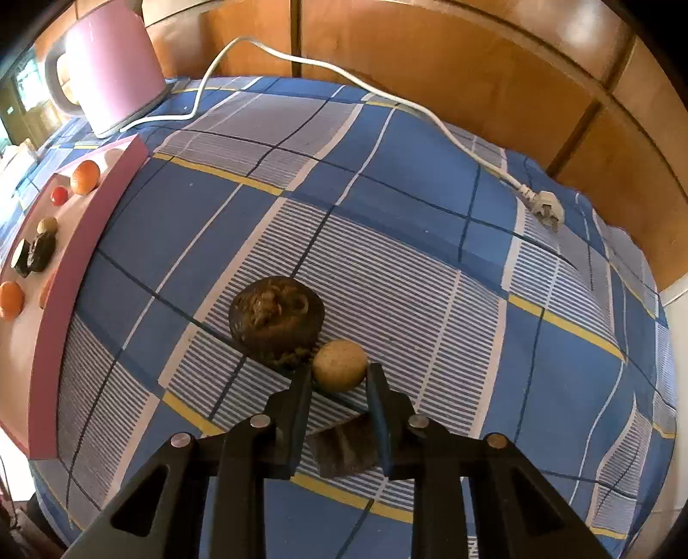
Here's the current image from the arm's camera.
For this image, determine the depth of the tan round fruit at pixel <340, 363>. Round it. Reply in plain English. Approximately 12 centimeters.
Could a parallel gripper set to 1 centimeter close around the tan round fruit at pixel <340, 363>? no
